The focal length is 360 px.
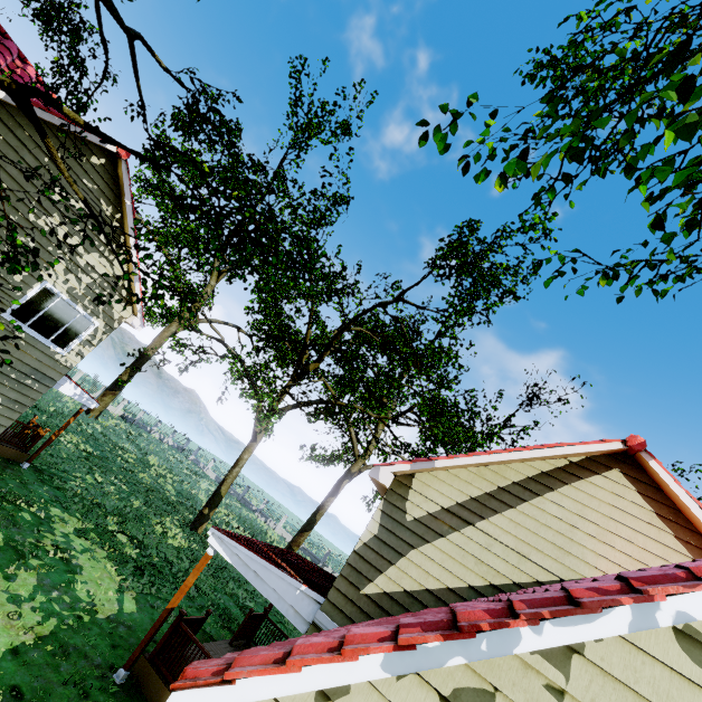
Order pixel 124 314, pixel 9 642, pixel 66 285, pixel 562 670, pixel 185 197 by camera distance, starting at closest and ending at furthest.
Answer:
pixel 562 670
pixel 185 197
pixel 9 642
pixel 66 285
pixel 124 314

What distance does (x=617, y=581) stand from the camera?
262cm

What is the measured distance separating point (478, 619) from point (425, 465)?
5572 mm

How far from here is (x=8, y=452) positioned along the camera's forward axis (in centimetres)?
1316

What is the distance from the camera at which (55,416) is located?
23.1m

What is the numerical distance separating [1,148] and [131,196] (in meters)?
2.88

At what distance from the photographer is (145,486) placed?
72.9ft

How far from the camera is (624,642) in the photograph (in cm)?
250

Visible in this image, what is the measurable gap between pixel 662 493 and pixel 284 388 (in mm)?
18869

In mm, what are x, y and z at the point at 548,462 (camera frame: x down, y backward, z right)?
(2434, -7804, 4318)

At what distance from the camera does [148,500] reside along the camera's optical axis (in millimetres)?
19977

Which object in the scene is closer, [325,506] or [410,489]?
[410,489]

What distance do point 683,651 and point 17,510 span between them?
48.7 feet

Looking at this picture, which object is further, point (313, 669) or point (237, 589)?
point (237, 589)

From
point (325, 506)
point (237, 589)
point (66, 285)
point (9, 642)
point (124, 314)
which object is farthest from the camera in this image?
point (325, 506)

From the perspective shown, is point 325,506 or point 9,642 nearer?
point 9,642

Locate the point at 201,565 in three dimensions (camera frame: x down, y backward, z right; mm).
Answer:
(4935, -8253, -3434)

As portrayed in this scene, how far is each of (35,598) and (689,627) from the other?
37.2ft

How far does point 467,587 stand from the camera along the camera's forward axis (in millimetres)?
6877

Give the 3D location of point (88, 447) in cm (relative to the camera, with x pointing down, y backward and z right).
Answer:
(591, -2189, -1598)

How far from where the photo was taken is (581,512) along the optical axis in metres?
7.15

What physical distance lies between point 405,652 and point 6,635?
335 inches

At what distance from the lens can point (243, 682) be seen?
8.49ft
